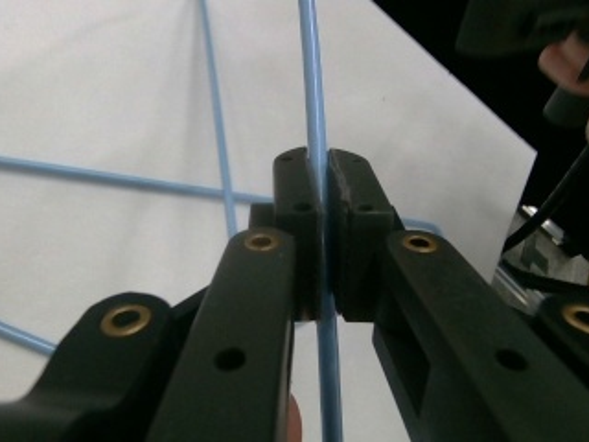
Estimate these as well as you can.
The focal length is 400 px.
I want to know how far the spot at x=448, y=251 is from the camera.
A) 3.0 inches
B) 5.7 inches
A

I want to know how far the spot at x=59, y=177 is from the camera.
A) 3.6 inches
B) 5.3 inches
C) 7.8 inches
C

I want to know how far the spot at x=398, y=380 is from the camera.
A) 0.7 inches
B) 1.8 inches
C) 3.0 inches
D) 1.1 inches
C

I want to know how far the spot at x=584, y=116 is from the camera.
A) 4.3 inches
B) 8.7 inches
B

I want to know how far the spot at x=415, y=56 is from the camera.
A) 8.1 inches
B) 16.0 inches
B

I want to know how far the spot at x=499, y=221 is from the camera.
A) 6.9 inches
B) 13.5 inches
B

